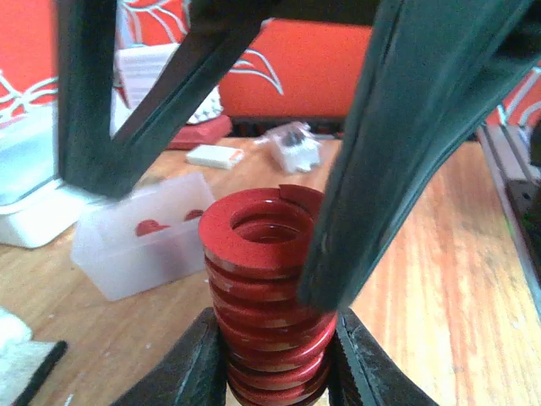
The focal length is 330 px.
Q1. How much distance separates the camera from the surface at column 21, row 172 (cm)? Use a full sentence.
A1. Along the camera's viewing axis, the surface at column 21, row 172 is 40.9 cm out.

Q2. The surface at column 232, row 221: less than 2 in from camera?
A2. nope

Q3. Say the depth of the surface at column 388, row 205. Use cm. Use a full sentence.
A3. The surface at column 388, row 205 sits 4.6 cm from the camera.

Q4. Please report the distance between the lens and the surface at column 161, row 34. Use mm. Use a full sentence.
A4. From the lens, the surface at column 161, row 34 is about 720 mm away.

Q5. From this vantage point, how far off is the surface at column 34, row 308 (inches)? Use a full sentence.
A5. The surface at column 34, row 308 lies at roughly 13.8 in from the camera.

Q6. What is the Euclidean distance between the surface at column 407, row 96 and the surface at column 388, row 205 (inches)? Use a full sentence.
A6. Between the surface at column 407, row 96 and the surface at column 388, row 205, the distance is 0.6 in.

